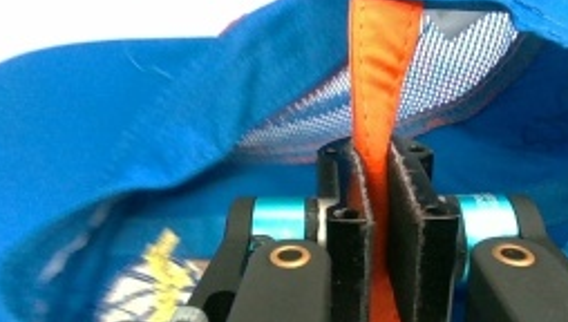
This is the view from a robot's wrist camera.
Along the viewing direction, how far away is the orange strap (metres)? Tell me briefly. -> 0.109 m, roughly.
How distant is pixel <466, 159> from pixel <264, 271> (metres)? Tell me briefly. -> That's roughly 0.116 m.
